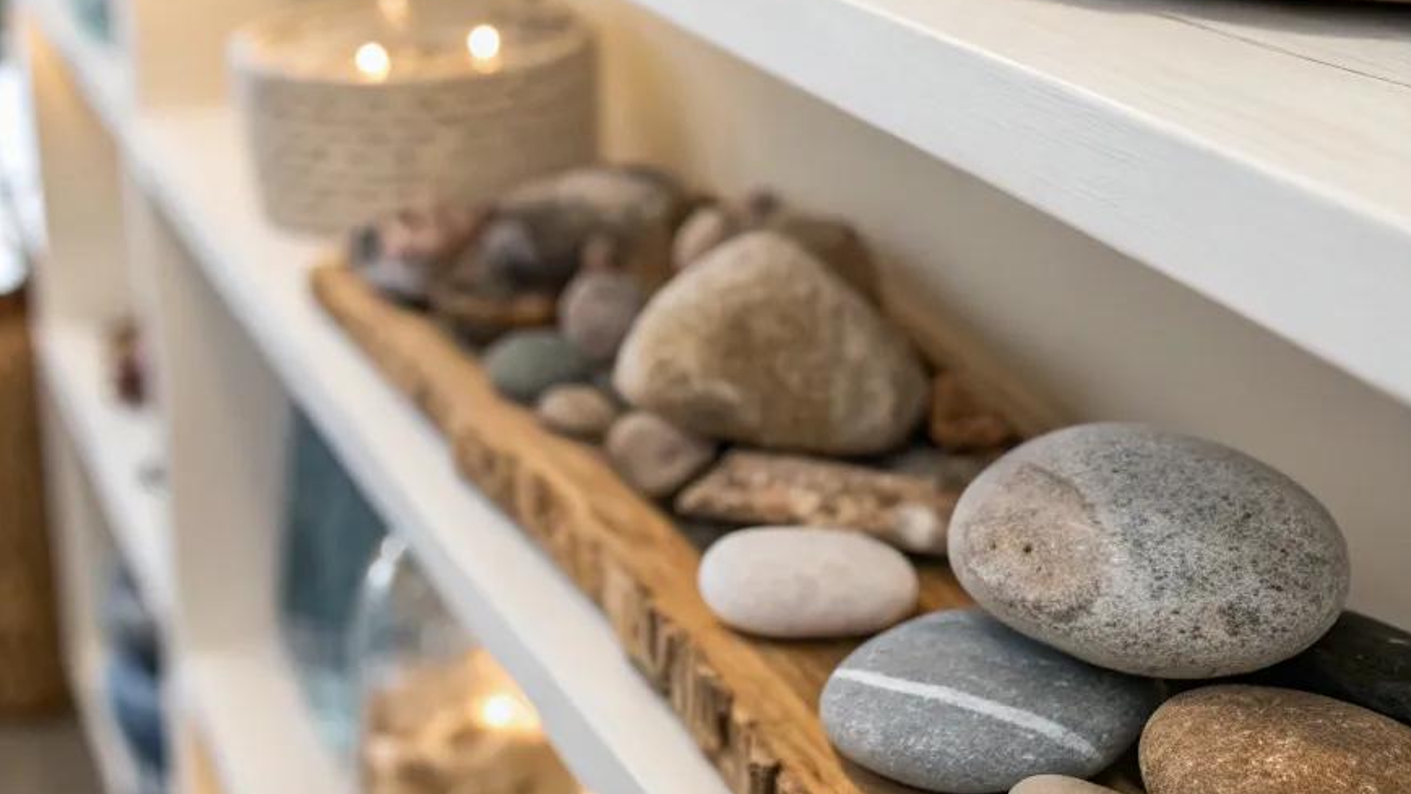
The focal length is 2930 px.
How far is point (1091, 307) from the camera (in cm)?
91.7
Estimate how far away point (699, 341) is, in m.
0.910
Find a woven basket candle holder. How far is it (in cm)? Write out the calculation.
Location: (409, 101)
Edges: (245, 124), (591, 78)
Apparent size = √((591 - 245)² + (124 - 78)²) = 349 px
Physical size ≈ 14.1 cm
Depth = focal length × physical size / apparent size = 2930 × 14.1 / 349 = 118.4 cm
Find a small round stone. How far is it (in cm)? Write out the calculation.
Location: (1150, 552)
Edges: (955, 517), (1345, 586)
Apparent size = √((1345 - 955)² + (586 - 517)²) = 396 px
Physical size ≈ 10.0 cm
Depth = focal length × physical size / apparent size = 2930 × 10.0 / 396 = 74.0 cm
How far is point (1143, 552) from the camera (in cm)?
74.1
